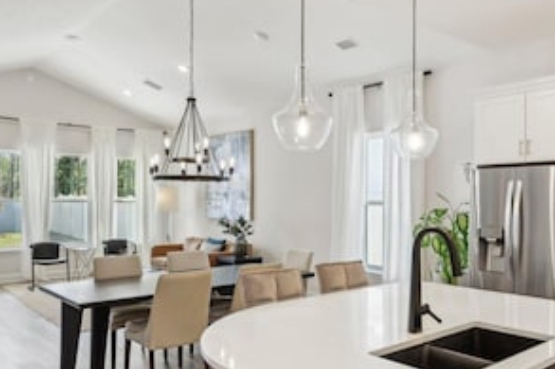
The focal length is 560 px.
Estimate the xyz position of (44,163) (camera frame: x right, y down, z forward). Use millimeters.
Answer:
(-3722, -322, 9433)

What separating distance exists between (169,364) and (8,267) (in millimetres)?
5517

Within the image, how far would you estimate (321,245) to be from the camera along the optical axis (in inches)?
283

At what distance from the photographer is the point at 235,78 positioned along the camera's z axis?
744 centimetres

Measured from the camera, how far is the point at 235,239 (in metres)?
8.61

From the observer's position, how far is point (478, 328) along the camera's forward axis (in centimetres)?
234

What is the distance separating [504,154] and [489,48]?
1087 millimetres

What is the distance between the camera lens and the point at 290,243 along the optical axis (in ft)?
25.6

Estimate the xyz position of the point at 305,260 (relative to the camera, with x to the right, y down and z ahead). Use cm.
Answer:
(30, 76, 548)

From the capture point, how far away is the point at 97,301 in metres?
4.00

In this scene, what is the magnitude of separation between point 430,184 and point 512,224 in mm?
1570

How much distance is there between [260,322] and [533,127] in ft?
9.50

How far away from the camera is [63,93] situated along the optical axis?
9.77 metres

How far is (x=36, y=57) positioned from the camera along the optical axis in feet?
28.4

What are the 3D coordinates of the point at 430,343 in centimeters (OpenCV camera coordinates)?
(62, 63, 215)

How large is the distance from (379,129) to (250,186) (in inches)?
112

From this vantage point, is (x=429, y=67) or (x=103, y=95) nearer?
(x=429, y=67)

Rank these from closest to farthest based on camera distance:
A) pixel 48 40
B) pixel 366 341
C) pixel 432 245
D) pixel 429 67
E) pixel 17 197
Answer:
pixel 366 341 < pixel 432 245 < pixel 429 67 < pixel 48 40 < pixel 17 197

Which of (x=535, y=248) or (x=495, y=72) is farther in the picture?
(x=495, y=72)

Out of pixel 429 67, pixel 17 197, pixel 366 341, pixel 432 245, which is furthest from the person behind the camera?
pixel 17 197

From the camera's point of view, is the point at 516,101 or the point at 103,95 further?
the point at 103,95

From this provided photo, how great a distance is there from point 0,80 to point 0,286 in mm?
3218

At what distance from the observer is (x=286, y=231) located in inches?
310
